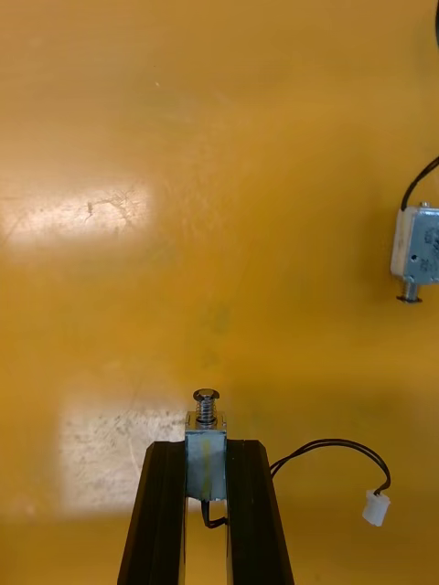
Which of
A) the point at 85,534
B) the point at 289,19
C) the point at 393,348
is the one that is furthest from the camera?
the point at 85,534

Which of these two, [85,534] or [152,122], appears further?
[85,534]

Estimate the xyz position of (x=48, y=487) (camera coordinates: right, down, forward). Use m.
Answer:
(-0.062, 0.078, 0.136)

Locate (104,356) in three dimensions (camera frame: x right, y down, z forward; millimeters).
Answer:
(-36, 25, 122)

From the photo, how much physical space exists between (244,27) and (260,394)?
0.112 metres

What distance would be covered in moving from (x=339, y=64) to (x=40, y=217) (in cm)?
9.9

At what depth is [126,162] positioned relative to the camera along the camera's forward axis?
10.8cm

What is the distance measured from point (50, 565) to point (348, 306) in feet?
0.514

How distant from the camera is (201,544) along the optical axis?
0.457ft

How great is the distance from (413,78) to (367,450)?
12.0 cm

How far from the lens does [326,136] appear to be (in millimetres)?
104

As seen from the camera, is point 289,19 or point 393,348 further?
point 393,348

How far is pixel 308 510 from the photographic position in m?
0.134

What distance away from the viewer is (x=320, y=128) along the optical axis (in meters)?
0.104

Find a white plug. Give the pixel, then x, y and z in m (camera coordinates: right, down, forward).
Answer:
(375, 506), at (0.061, 0.083, 0.132)

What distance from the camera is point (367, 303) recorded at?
0.115 metres

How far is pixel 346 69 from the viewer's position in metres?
0.100

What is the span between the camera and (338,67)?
0.327 feet
